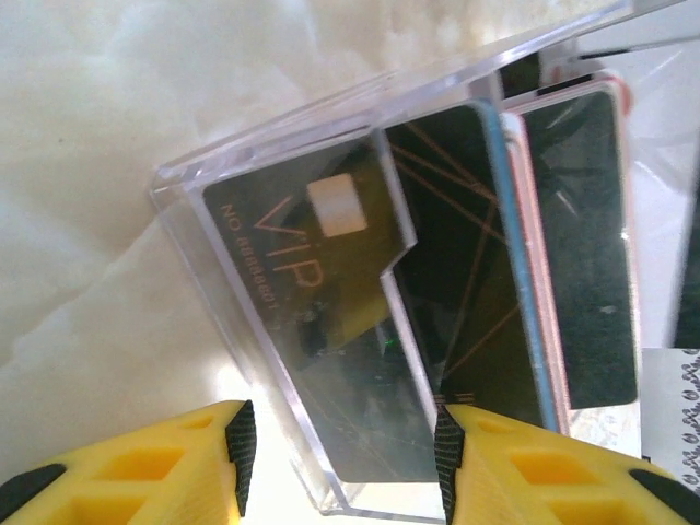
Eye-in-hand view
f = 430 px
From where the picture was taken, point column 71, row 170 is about 77 millimetres away.
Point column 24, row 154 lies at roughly 72 millimetres from the camera.
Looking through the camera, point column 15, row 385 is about 72 millimetres away.
